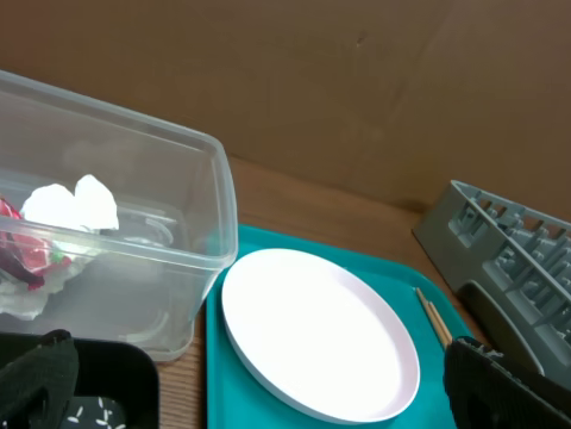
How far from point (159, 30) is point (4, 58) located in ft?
0.678

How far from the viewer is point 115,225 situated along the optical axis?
0.320m

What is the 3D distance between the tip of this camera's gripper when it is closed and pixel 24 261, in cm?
16.7

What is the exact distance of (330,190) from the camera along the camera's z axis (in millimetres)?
665

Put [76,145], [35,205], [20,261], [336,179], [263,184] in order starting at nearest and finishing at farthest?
[20,261] → [35,205] → [76,145] → [263,184] → [336,179]

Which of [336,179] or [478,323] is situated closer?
[478,323]

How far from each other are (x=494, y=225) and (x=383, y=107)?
0.775ft

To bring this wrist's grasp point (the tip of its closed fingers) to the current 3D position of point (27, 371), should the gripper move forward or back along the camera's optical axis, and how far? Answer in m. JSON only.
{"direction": "back", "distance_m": 0.022}

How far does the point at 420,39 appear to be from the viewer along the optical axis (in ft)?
1.849

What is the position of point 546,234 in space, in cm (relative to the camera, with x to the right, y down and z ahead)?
(41.2, 3.1, 63.2)

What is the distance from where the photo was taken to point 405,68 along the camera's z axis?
1.912 ft

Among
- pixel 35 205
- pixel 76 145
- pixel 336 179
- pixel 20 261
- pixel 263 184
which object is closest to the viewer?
pixel 20 261

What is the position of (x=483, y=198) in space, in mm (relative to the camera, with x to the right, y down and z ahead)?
(324, -26, 652)

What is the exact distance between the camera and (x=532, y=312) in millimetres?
439

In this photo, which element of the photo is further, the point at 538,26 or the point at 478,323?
the point at 538,26

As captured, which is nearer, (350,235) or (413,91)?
(350,235)

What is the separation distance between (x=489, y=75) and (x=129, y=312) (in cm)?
62.5

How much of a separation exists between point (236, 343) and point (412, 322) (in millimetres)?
233

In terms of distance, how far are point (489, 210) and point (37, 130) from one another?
2.114ft

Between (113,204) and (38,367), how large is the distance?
0.886 feet

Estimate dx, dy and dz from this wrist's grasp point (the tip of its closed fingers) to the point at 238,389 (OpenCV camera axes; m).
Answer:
(-0.027, 0.091, 0.180)

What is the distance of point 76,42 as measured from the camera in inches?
19.03

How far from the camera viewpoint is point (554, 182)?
763 millimetres

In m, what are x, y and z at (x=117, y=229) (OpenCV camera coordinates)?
(-0.144, 0.013, 0.321)

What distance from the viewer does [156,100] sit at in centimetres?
54.3

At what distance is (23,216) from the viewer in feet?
0.921

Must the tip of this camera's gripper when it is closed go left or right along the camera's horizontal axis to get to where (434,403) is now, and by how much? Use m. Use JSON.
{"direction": "right", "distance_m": 0.137}
